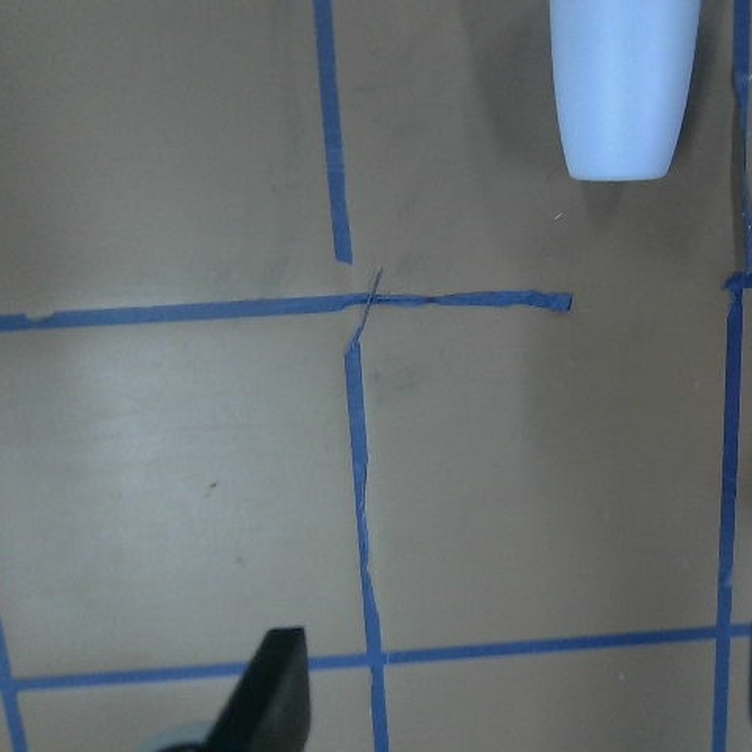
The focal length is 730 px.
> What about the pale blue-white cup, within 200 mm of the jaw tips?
no
